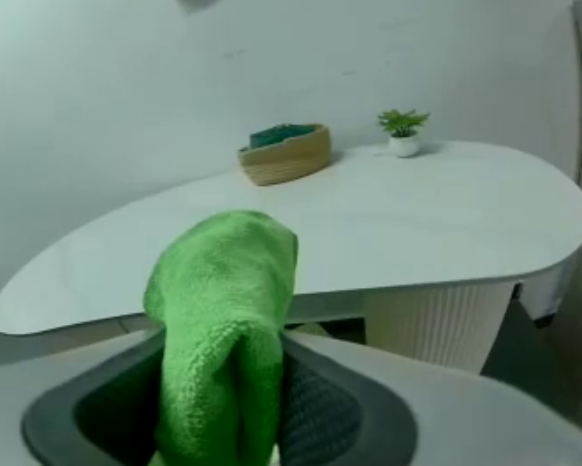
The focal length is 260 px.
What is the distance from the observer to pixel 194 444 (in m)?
0.075

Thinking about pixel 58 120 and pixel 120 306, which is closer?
pixel 120 306

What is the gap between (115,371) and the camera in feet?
0.202

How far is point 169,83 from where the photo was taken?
630mm

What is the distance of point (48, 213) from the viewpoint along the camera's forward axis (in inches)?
35.66

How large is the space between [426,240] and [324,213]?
16.2 centimetres

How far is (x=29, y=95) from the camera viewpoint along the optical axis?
0.610 meters

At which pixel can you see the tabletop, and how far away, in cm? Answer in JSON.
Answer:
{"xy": [394, 224], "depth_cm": 36.5}

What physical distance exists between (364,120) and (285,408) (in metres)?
0.727

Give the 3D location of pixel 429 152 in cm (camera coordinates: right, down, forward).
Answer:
(29.7, -16.0, 53.6)

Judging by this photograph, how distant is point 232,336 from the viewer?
3.29 inches

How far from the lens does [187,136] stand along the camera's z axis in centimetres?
71.6

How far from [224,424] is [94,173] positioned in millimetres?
1038

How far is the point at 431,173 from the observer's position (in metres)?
0.461

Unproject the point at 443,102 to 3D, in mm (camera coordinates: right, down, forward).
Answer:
(432, -333, 655)

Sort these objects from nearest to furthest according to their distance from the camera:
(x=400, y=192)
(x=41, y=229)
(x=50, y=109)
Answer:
(x=400, y=192) < (x=50, y=109) < (x=41, y=229)

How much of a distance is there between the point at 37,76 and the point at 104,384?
1.176 metres

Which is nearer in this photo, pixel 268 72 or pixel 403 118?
pixel 403 118

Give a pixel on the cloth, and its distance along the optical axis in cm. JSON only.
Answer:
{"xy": [220, 320], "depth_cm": 8.6}
